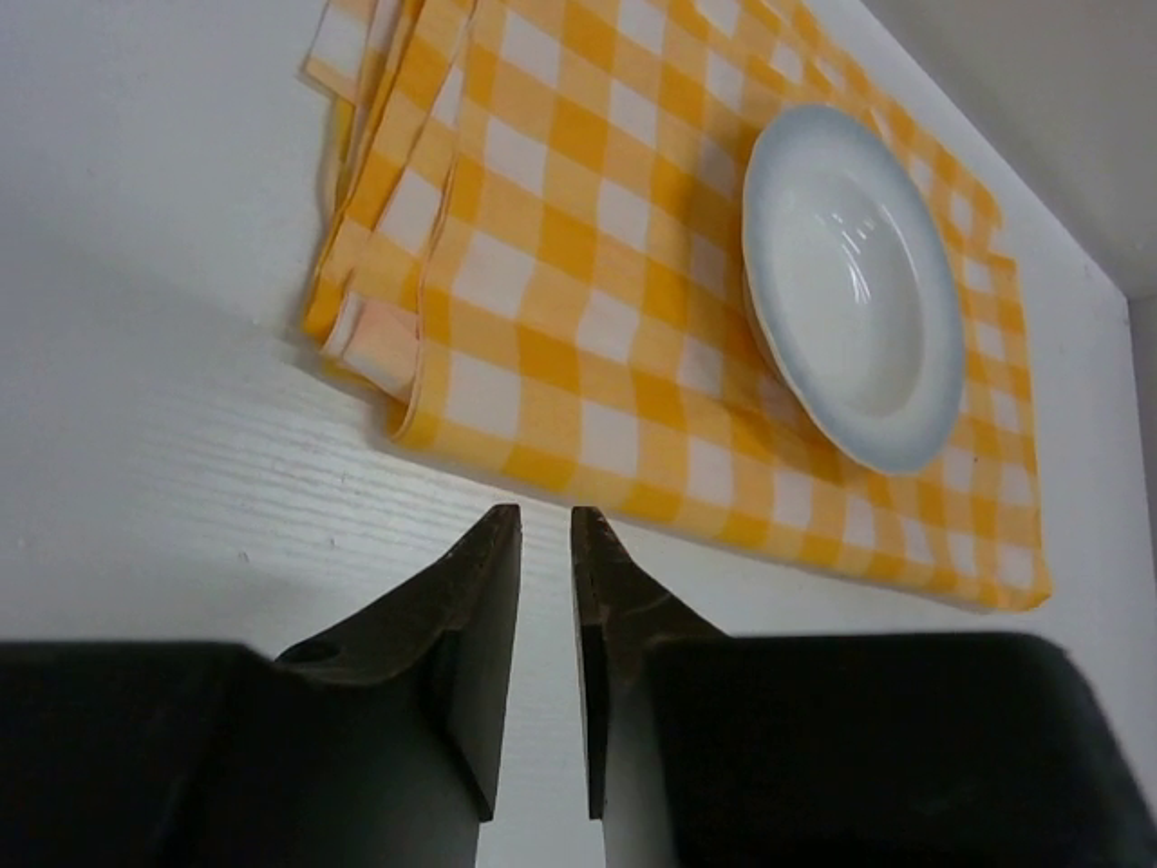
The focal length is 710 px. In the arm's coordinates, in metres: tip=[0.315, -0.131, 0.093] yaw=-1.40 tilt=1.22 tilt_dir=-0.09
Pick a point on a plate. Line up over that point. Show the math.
Plate: pixel (854, 308)
Going straight down, the gripper lands at: (396, 555)
Gap right in the picture: about 0.241 m
Gap up in the picture: about 0.143 m
Picture right, in the arm's axes = (cos(yaw), sin(yaw)) = (cos(-1.40), sin(-1.40)) = (0.170, -0.985)
Picture up, in the arm's axes = (-sin(yaw), cos(yaw)) = (0.985, 0.170)
Move = gap right * picture right + gap up * picture up = 0.241 * (0.170, -0.985) + 0.143 * (0.985, 0.170) = (0.182, -0.213) m
New position = tip + move = (0.315, -0.131) + (0.182, -0.213) = (0.497, -0.344) m
Length of the move = sqrt(0.182^2 + (-0.213)^2) = 0.280 m
Lined up before moving (within 0.02 m)? 0.280 >= 0.02, so no
